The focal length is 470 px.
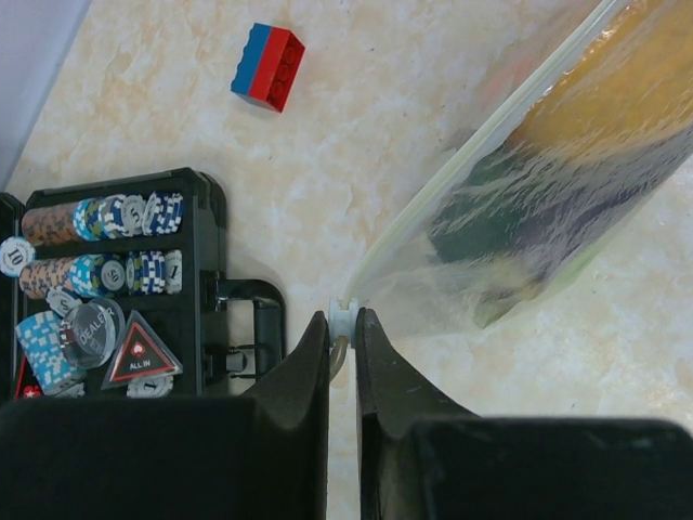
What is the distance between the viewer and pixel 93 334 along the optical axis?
0.407 metres

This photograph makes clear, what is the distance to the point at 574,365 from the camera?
0.337m

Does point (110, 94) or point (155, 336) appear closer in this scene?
point (155, 336)

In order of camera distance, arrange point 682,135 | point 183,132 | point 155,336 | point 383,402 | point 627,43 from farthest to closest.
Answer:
point 183,132 > point 155,336 > point 682,135 > point 627,43 > point 383,402

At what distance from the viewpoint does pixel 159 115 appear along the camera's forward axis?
48.1cm

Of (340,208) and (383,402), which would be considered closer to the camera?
(383,402)

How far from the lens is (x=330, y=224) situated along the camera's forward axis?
408 mm

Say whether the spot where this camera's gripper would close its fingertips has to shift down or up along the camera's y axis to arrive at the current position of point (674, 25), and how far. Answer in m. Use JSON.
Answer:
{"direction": "up", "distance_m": 0.112}

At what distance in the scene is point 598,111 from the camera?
19.0cm

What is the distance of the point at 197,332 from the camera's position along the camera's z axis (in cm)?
38.6

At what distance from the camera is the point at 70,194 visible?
1.463 feet

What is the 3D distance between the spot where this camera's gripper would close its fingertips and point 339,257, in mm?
256

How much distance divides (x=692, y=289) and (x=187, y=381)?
0.383 metres

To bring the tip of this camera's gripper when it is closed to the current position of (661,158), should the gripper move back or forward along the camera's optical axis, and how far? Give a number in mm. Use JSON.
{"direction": "forward", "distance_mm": 68}

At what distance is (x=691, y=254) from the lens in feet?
1.039

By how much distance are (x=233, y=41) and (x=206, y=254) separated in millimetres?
215

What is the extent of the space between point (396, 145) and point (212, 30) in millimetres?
232

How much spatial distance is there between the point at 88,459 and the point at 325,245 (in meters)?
0.379

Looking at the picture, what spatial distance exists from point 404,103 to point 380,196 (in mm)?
81

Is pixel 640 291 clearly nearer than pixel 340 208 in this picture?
Yes

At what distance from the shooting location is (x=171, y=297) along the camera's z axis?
40.0 centimetres

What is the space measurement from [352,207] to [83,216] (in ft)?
0.788

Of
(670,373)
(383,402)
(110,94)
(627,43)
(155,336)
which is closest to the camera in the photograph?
(383,402)

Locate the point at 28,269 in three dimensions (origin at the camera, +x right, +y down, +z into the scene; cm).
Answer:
(-29.9, 0.9, 43.6)

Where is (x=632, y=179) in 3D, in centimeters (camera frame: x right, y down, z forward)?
(13.6, -3.9, 22.1)

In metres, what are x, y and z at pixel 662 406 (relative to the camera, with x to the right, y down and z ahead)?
(0.216, 0.101, 0.318)

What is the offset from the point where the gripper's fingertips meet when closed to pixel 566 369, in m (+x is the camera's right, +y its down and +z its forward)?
(0.160, 0.061, 0.190)
